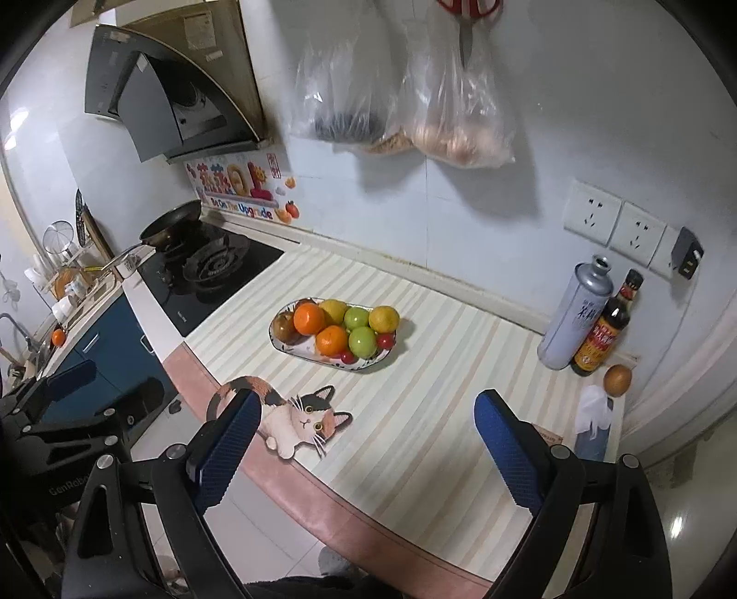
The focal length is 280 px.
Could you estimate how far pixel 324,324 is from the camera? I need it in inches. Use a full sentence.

The depth of pixel 324,324 is 21.4 in.

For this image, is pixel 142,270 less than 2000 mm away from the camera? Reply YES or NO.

YES

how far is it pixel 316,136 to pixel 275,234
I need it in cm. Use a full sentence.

Between pixel 316,136 and pixel 275,234, the distance is 56.7 cm.

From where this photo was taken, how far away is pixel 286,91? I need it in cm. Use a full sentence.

The distance from the camera to pixel 286,91 is 49.3 cm.

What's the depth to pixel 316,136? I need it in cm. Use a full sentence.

Seen from the camera, pixel 316,136 lies at a depth of 40.8 cm.

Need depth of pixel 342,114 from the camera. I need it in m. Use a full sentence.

Looking through the camera, pixel 342,114 is about 0.367 m away.

